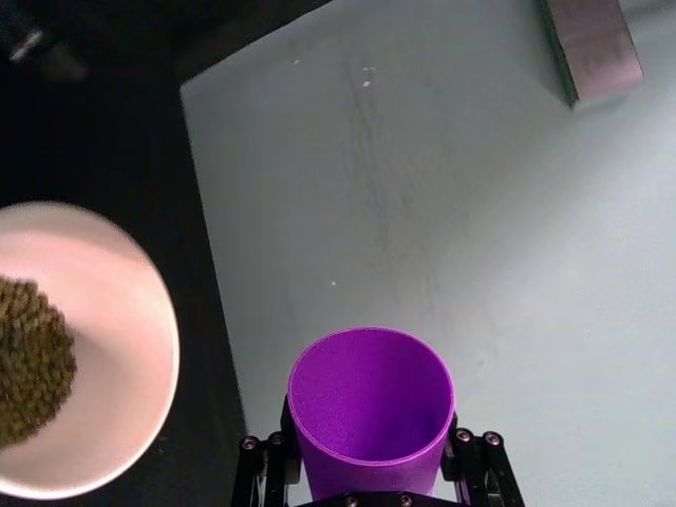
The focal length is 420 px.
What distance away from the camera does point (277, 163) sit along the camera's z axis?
0.77 metres

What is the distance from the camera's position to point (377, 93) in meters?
0.73

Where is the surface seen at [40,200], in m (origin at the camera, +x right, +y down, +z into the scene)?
(-0.203, -0.037, 0.282)

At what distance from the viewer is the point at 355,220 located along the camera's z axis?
28.61 inches

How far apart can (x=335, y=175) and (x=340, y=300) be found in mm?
220

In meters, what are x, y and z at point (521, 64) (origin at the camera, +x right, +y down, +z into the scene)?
(0.297, -0.306, 0.667)

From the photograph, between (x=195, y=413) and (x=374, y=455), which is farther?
(x=195, y=413)

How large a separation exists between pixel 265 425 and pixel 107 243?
61.7 cm

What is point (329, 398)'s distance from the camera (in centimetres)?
15.9

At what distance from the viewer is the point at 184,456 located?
351 mm

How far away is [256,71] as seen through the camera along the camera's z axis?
792 millimetres

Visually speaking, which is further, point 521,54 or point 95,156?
point 521,54

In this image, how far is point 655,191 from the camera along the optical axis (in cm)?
61.1

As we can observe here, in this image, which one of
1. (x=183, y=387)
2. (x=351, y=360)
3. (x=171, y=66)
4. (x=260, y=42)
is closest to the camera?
(x=351, y=360)

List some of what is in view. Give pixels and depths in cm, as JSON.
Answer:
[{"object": "bowl", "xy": [117, 318], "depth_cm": 25.7}, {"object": "cup", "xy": [370, 396], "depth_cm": 16.2}, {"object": "beans", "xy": [26, 360], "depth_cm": 22.6}]

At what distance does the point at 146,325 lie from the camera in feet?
0.85

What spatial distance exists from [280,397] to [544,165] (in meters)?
0.60

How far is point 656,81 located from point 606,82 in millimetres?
81
